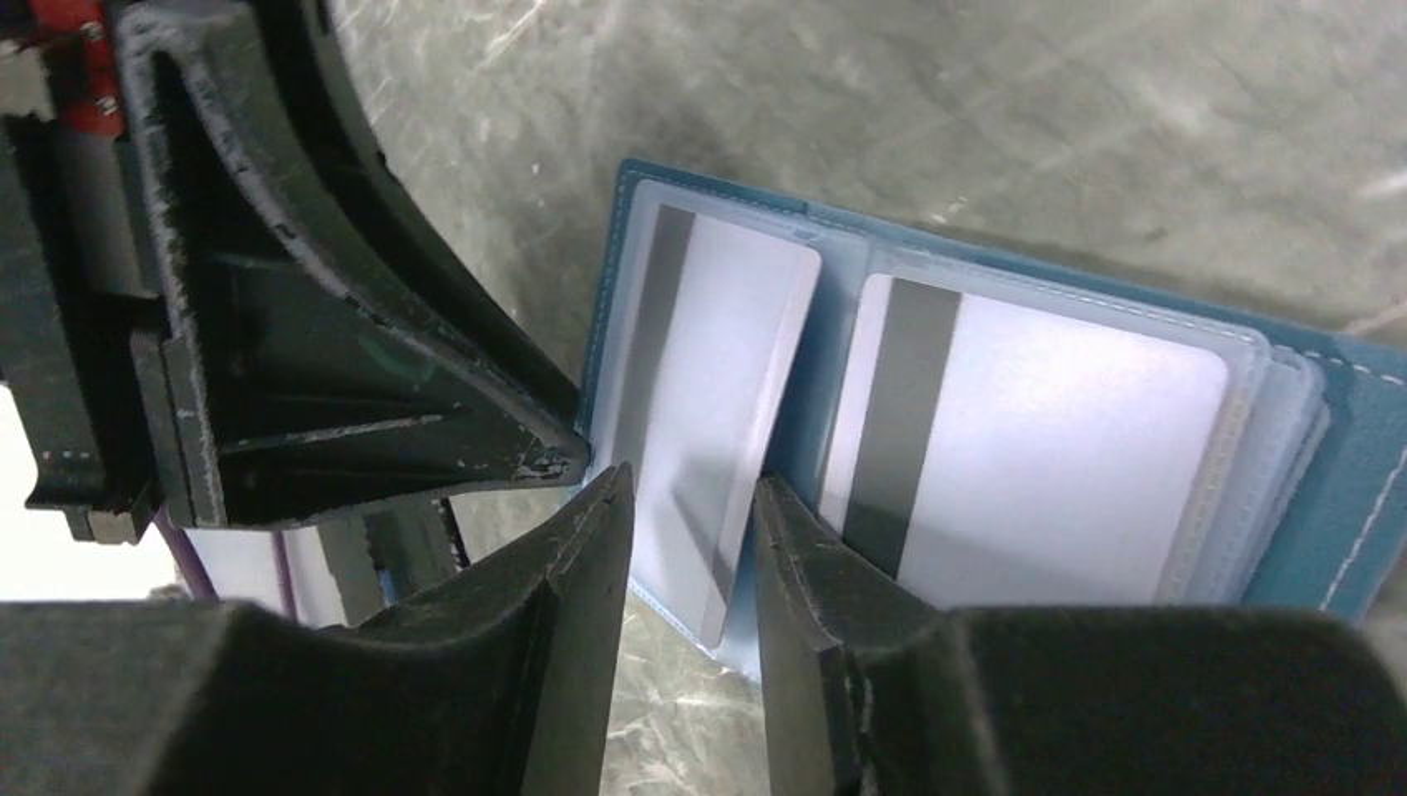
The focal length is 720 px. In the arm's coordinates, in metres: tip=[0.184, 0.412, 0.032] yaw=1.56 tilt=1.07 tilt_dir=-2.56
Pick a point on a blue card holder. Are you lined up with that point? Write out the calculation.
Blue card holder: pixel (1336, 546)
Going straight down, the gripper lands at: (702, 482)
Gap right in the image ~ 0.100 m
Gap up in the image ~ 0.002 m
Image right, in the arm's axes = (cos(yaw), sin(yaw)) = (cos(1.56), sin(1.56)) = (0.011, 1.000)
Image up, in the arm's axes = (-sin(yaw), cos(yaw)) = (-1.000, 0.011)
Move = gap right * image right + gap up * image up = 0.100 * (0.011, 1.000) + 0.002 * (-1.000, 0.011) = (-0.001, 0.100) m
Target = tip + move = (0.184, 0.412) + (-0.001, 0.100) = (0.183, 0.512) m
Length of the move = sqrt((-0.001)**2 + 0.100**2) = 0.100 m
Lined up (within 0.02 m)? 0.100 >= 0.02, so no
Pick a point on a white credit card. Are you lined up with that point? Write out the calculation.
White credit card: pixel (1027, 415)
Going straight down, the gripper lands at: (702, 482)
Gap right in the image ~ 0.067 m
Gap up in the image ~ 0.018 m
Image right, in the arm's axes = (cos(yaw), sin(yaw)) = (cos(1.56), sin(1.56)) = (0.011, 1.000)
Image up, in the arm's axes = (-sin(yaw), cos(yaw)) = (-1.000, 0.011)
Move = gap right * image right + gap up * image up = 0.067 * (0.011, 1.000) + 0.018 * (-1.000, 0.011) = (-0.017, 0.067) m
Target = tip + move = (0.184, 0.412) + (-0.017, 0.067) = (0.167, 0.479) m
Length of the move = sqrt((-0.017)**2 + 0.067**2) = 0.069 m
Lined up (within 0.02 m)? 0.069 >= 0.02, so no
